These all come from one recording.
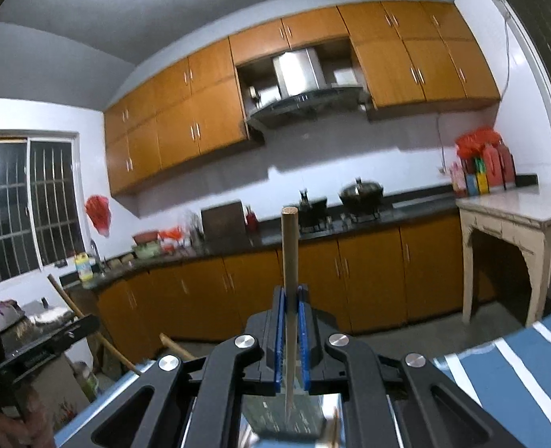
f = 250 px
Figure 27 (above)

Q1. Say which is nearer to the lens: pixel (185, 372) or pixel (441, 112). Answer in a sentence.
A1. Pixel (185, 372) is nearer the lens.

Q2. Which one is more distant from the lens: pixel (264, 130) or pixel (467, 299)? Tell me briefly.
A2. Pixel (264, 130), I'd say.

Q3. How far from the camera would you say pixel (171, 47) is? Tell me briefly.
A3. Estimated at 1.79 meters.

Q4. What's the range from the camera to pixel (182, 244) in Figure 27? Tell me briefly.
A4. Close to 2.27 meters.

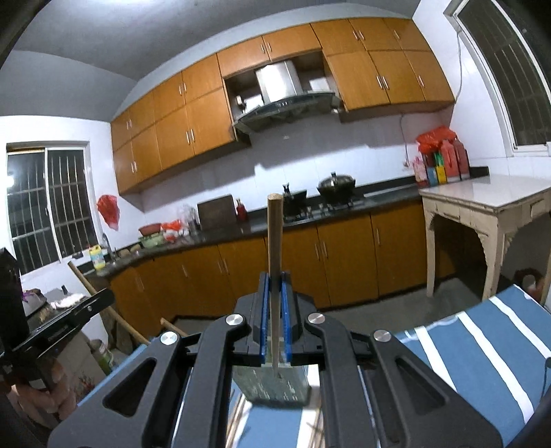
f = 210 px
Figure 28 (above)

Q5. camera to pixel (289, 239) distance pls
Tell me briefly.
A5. Roughly 1.49 meters.

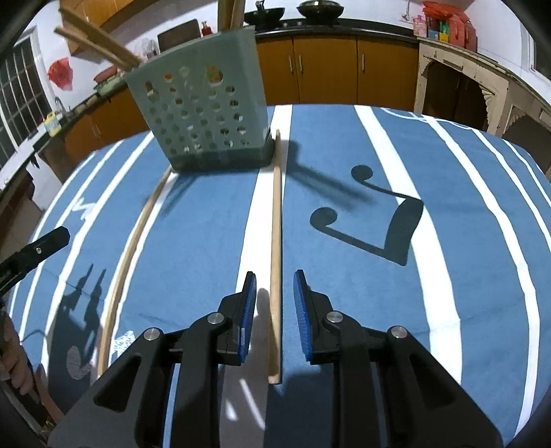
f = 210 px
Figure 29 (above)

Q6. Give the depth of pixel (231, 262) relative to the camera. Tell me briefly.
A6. 0.16 meters or so.

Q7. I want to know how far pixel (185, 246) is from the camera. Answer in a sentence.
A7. The depth is 0.17 meters.

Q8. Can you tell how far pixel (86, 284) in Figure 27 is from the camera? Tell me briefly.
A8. Looks like 1.43 meters.

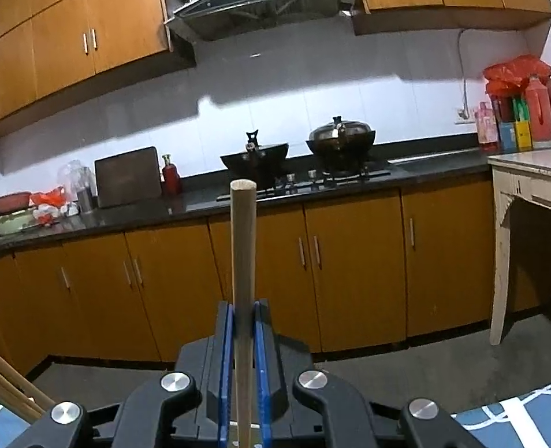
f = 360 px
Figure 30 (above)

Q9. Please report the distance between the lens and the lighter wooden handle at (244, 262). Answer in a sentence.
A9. The camera is 0.10 meters from the lighter wooden handle at (244, 262).

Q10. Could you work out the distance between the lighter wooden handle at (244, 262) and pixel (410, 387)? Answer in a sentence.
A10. That's roughly 1.39 meters.

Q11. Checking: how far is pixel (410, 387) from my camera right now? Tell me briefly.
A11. Approximately 1.22 meters.

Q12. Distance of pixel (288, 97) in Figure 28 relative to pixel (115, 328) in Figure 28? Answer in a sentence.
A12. It comes to 2.37 meters.

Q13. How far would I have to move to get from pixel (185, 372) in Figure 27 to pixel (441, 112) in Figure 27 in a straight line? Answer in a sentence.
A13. It comes to 2.28 meters.

